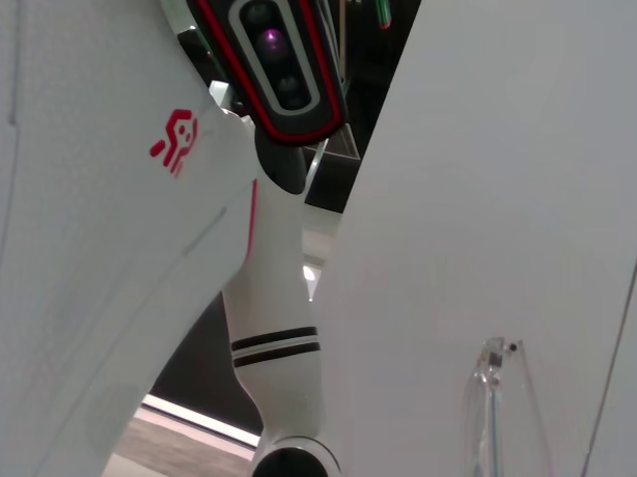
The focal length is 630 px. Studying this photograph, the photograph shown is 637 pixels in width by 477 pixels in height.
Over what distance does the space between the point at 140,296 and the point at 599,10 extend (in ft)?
2.75

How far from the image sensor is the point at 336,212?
400.2 centimetres

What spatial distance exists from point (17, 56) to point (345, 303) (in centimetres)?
64.5

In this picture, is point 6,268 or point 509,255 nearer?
point 6,268

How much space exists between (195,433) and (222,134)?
174.86 inches

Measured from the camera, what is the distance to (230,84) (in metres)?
0.29

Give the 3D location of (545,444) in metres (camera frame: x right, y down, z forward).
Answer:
(0.258, 0.234, 0.715)

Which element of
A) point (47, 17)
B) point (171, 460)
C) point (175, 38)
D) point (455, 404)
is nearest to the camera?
point (47, 17)

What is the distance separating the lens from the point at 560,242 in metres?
0.79

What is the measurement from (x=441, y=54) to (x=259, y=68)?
69.1 centimetres

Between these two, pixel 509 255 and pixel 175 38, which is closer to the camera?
pixel 175 38

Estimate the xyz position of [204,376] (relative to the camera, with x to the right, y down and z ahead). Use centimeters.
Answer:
(-81.4, 99.5, 453.8)

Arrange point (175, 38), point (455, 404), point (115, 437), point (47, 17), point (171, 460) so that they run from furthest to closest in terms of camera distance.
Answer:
point (171, 460)
point (455, 404)
point (115, 437)
point (175, 38)
point (47, 17)

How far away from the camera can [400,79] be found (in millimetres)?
907

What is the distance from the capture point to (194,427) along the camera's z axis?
176.32 inches

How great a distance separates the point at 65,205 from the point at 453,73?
2.499 ft

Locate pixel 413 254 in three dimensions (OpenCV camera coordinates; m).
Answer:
(0.124, 0.021, 0.816)

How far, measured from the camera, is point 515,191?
32.33 inches

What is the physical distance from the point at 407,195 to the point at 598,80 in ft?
0.99

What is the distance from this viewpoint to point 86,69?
0.709 feet

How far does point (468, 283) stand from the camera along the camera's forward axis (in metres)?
0.79

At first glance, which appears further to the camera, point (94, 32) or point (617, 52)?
point (617, 52)

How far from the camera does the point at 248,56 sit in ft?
0.88
